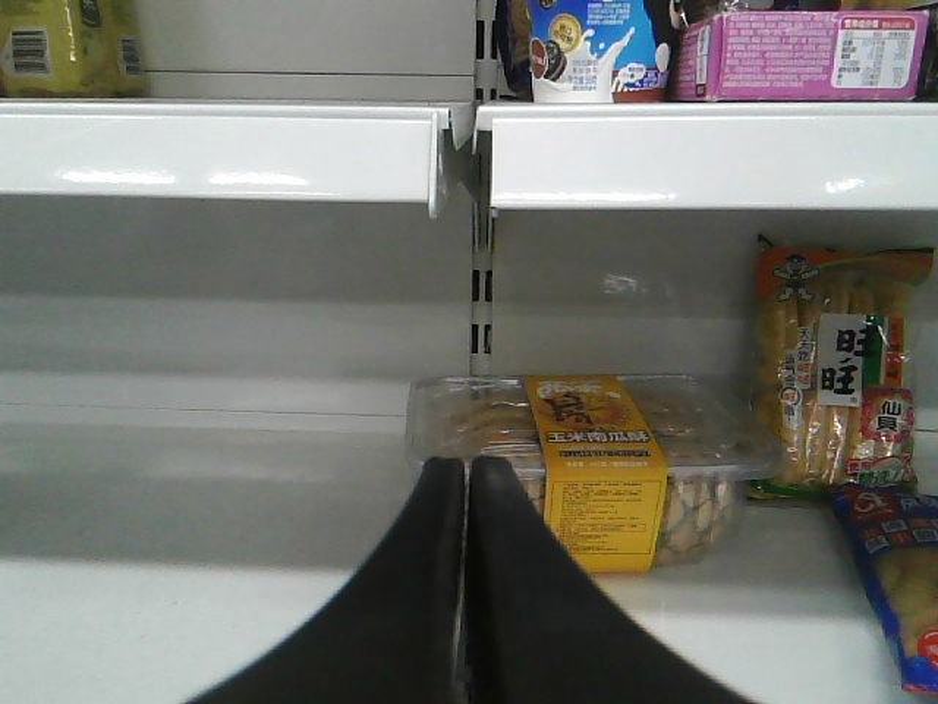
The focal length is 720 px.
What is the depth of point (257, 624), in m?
0.44
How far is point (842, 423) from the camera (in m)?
0.55
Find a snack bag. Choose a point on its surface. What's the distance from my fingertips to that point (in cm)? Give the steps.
Where the fingertips would meet: pixel (468, 508), depth ≈ 12.0 cm
Snack bag: pixel (831, 392), depth ≈ 55.2 cm
Ahead = object depth - fingertip depth = 55.2 - 12.0 = 43.2 cm
Right of the fingertips ≈ 27.5 cm
Down from the fingertips ≈ 1.9 cm
Distance = √(ahead² + right² + down²) = √(43.2² + 27.5² + 1.9²) = 51.2 cm
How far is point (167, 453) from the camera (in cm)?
64.4
